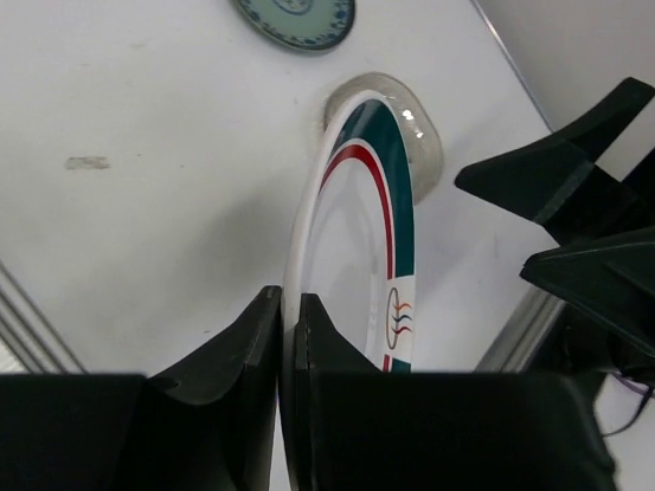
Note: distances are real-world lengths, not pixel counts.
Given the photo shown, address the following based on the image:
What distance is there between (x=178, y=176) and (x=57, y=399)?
1.218 ft

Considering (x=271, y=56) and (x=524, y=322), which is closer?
(x=271, y=56)

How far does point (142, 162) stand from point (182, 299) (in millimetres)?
115

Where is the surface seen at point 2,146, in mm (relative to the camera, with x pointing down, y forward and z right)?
(-71, 319, -231)

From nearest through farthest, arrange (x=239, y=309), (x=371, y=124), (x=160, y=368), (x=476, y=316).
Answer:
1. (x=371, y=124)
2. (x=160, y=368)
3. (x=239, y=309)
4. (x=476, y=316)

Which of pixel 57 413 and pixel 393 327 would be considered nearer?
pixel 57 413

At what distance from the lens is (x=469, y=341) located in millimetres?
517

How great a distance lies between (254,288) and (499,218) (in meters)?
0.339

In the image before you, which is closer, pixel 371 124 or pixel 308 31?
pixel 371 124

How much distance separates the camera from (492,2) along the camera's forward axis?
69.7cm

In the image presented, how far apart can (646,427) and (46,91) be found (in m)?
0.810

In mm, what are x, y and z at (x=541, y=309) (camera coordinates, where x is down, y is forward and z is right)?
(80, 587, 266)

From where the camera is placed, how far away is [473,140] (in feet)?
1.929

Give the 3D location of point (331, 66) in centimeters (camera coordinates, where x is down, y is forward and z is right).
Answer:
(-18.8, 49.0, 0.3)

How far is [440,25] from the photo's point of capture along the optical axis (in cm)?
60.0

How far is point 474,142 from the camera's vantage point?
58.8 cm

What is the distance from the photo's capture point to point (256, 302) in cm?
12.9

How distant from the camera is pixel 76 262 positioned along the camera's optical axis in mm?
329

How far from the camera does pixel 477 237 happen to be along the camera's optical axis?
55.6cm

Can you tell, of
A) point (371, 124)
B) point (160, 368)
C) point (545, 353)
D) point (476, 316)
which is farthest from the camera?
point (545, 353)

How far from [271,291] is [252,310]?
18 mm

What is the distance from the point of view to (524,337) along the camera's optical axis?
1.830ft

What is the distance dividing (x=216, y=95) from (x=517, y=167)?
26.5cm
